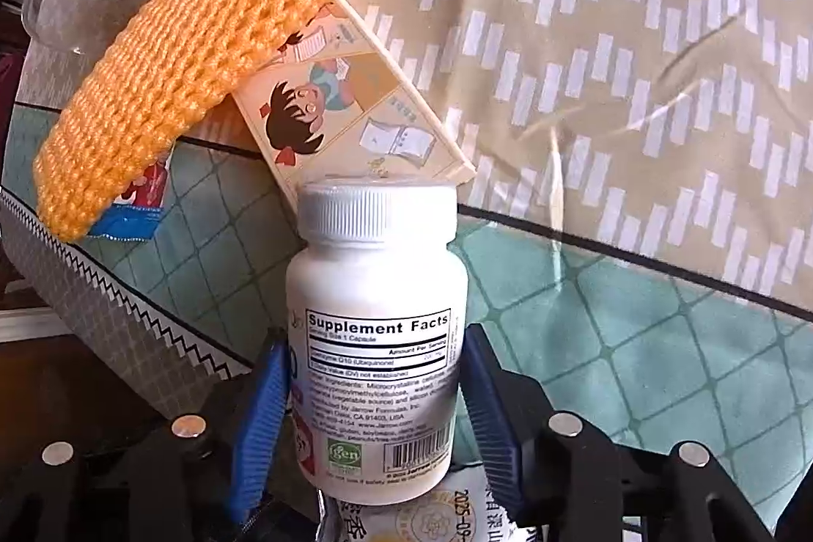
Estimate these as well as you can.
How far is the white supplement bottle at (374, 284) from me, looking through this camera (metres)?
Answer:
0.097 m
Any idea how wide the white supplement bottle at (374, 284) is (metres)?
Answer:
0.042 m
